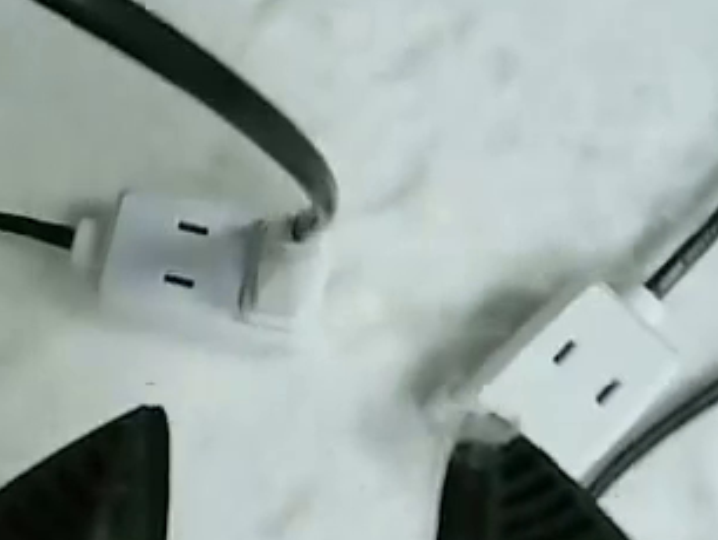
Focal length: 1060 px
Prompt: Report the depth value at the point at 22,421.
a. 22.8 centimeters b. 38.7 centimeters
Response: a

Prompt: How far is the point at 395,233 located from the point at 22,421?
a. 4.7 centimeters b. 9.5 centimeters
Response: b

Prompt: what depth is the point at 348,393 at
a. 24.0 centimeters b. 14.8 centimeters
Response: a

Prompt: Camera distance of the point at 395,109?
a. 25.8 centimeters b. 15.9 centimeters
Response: a

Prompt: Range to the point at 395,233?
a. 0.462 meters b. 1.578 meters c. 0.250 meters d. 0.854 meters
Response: c

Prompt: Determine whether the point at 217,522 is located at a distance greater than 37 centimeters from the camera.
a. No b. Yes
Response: a

